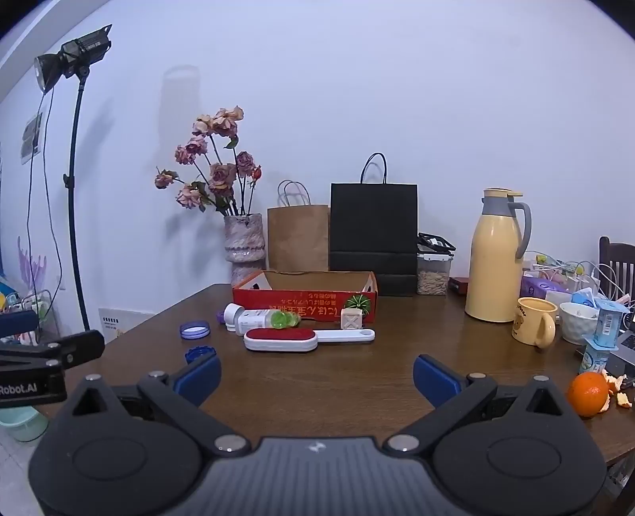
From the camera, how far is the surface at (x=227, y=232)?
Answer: 903 millimetres.
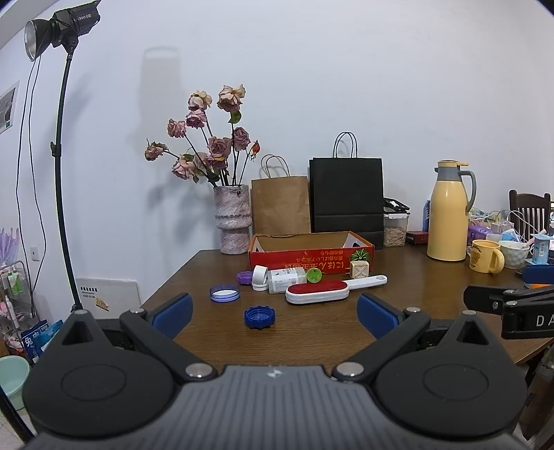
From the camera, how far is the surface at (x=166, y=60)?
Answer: 886 millimetres.
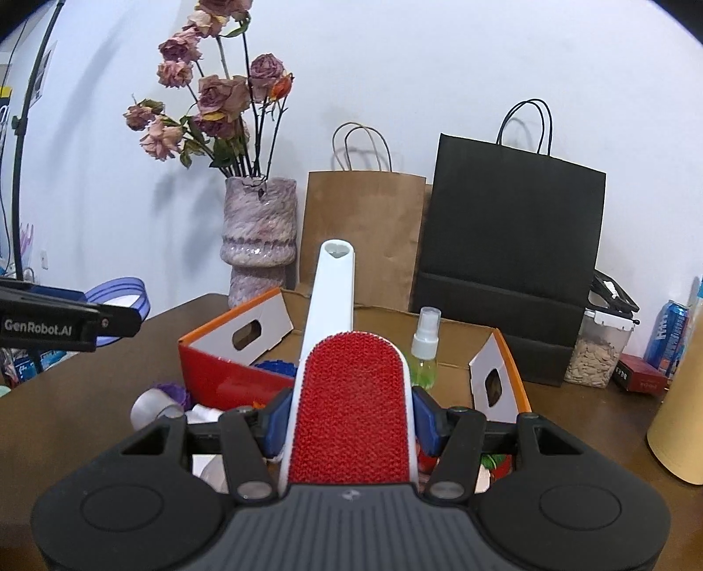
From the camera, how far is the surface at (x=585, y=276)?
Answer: 374 millimetres.
